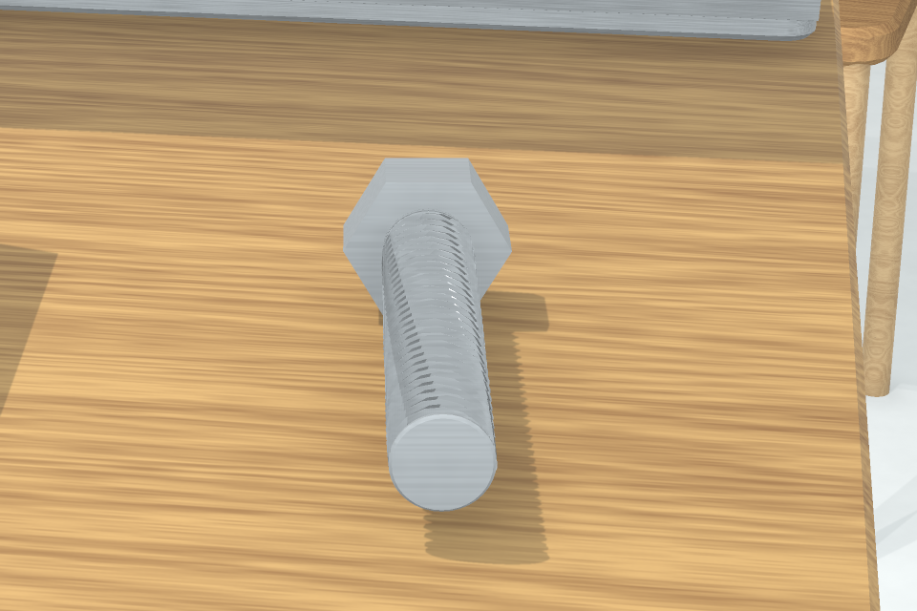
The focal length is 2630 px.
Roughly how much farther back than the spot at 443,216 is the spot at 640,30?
~8.1 inches
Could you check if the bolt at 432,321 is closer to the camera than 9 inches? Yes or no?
No
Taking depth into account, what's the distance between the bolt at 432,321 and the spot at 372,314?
~2.7 inches
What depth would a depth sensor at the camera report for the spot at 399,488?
~18.4 inches
